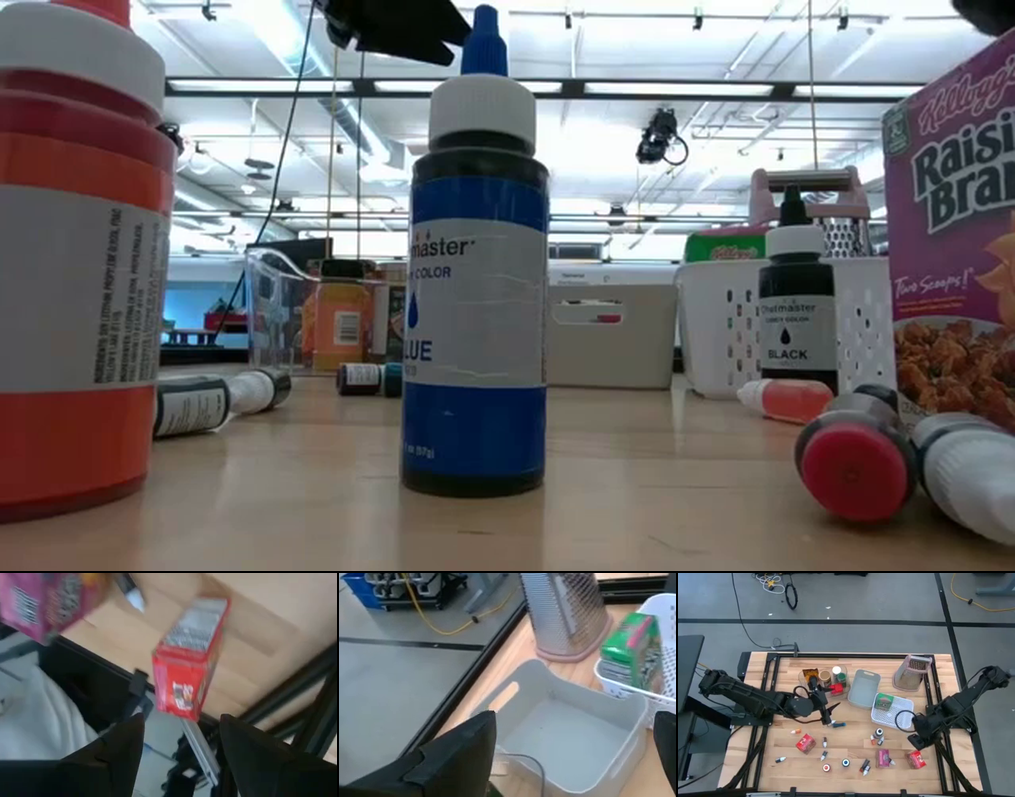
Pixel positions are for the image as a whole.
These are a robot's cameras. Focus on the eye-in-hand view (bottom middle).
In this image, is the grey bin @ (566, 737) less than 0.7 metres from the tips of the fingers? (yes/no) yes
